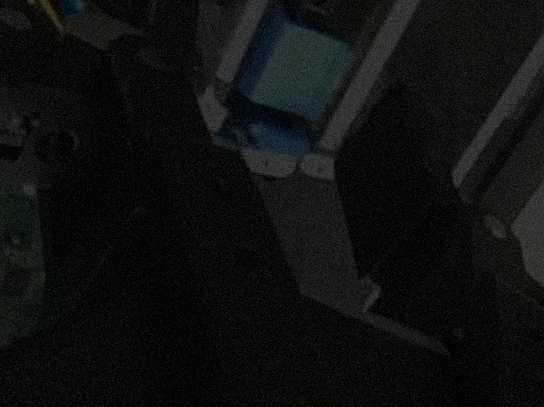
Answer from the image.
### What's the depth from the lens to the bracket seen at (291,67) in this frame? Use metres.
0.217 meters.

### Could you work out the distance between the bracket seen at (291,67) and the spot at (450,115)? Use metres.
0.089 meters.

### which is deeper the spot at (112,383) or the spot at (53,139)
The spot at (53,139).

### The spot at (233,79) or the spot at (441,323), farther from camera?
The spot at (233,79).

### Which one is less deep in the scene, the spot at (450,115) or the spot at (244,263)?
The spot at (244,263).

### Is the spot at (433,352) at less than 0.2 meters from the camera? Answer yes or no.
Yes.

